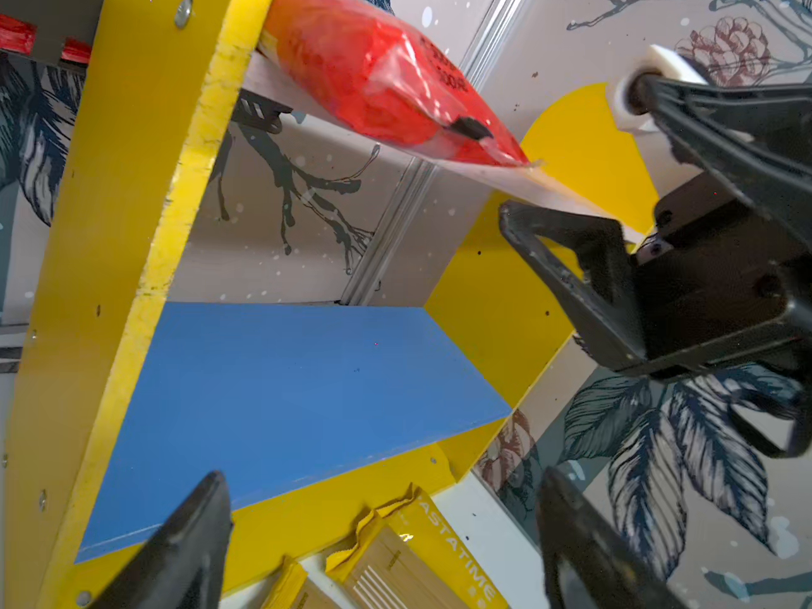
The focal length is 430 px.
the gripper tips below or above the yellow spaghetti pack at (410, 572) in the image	above
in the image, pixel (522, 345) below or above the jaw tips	above
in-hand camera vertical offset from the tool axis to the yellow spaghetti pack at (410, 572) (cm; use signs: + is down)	39.4
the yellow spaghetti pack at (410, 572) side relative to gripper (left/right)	right
